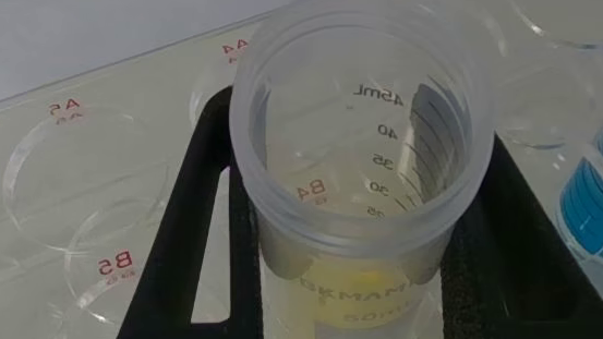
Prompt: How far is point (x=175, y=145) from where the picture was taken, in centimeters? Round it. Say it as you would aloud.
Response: twenty-two centimetres

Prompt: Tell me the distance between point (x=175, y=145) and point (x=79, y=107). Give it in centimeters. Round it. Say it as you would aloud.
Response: four centimetres

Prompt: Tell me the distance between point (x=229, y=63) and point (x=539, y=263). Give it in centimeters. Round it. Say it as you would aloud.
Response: sixteen centimetres

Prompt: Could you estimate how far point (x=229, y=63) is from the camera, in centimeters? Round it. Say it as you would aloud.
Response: twenty-three centimetres

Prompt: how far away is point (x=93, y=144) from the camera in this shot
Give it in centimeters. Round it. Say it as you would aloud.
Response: twenty-two centimetres

